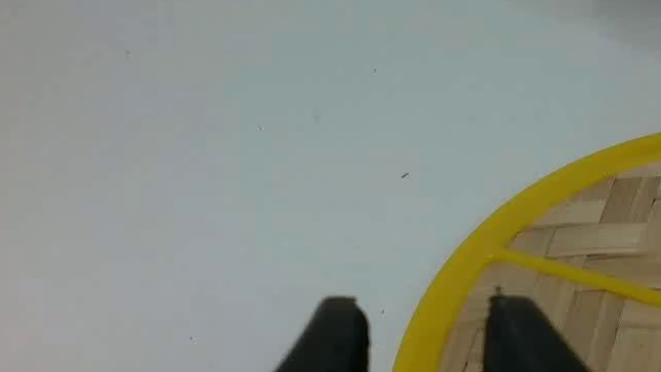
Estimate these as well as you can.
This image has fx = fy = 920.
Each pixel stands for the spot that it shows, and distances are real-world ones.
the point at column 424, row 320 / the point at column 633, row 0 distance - 0.196 m.
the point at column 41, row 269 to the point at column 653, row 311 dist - 0.233 m.
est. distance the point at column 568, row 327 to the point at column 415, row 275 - 0.070 m.
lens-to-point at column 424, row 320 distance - 0.286 m.
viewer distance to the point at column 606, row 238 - 0.279 m.
